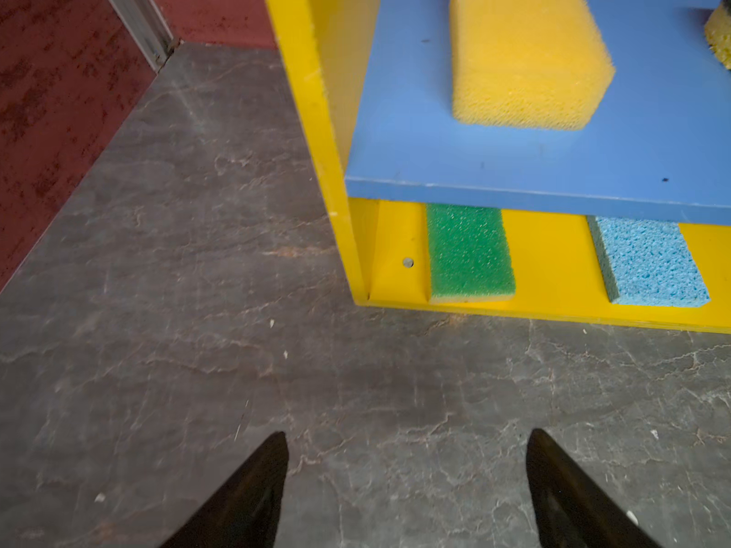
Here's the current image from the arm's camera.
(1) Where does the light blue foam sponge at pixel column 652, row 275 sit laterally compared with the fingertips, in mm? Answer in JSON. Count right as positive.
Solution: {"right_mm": 205}
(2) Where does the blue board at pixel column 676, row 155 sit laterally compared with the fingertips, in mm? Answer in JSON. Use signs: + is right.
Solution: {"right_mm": 133}
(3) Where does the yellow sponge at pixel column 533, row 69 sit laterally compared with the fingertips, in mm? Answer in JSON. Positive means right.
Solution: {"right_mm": 55}
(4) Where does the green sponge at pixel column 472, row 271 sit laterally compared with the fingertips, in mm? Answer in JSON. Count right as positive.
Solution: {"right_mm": 53}
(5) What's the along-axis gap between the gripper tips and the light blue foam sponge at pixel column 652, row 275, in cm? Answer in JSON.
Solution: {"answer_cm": 16.6}
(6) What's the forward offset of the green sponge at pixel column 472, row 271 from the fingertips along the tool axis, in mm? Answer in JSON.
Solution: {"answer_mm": 159}
